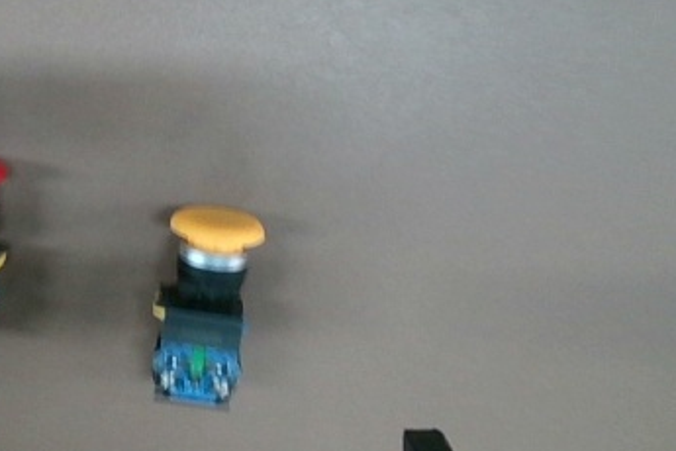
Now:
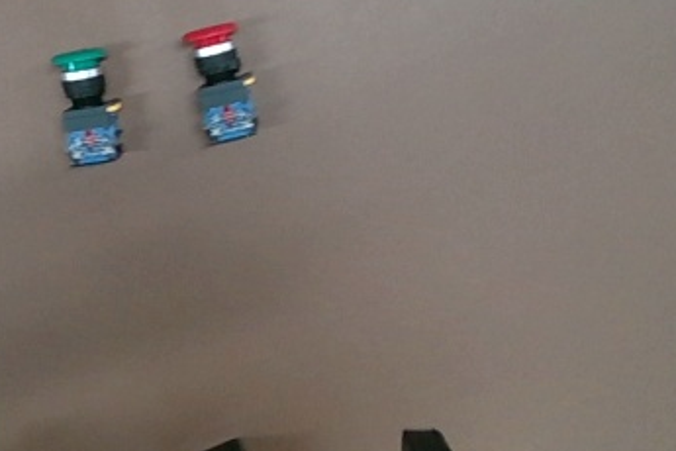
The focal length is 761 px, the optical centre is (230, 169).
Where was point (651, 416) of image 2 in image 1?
out of view
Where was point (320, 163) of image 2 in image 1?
[64, 411]
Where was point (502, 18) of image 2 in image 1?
[399, 309]
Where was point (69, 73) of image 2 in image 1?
out of view
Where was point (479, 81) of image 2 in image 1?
[333, 382]
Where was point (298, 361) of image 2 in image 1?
out of view
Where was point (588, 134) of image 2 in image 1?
out of view
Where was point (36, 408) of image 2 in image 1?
out of view
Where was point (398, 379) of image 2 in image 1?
out of view
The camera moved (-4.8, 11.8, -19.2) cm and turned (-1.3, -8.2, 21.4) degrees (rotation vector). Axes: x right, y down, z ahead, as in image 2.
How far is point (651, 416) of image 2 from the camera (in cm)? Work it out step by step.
In image 1: out of view, so can't triangulate
Depth ~ 56.3 cm
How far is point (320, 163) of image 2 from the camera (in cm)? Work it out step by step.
In image 1: (64, 411)
Lens distortion: small
With the camera's turn undone = (64, 411) rotated by (1.3, 8.2, -21.4) degrees = (268, 413)
Disparity in y = 413 - 163 = 250 px
Pixels from centre = 413 - 169 = 244 px
Depth = (focal length * move down - pixels from centre * move ahead) / disparity = (761 * 11.8 - 244 * (-19.2)) / 250 = (8979.8 - (-4684.8)) / 250 = 13664.6 / 250 = 54.7 cm
